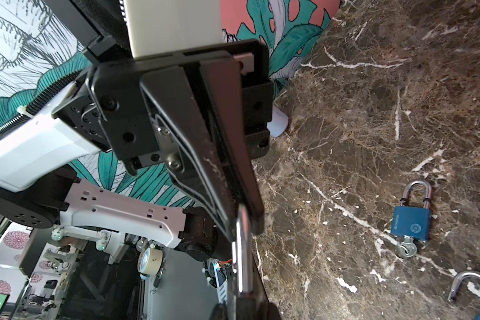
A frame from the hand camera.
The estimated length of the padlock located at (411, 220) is 9.3 cm.
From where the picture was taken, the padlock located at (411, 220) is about 28.3 cm away.
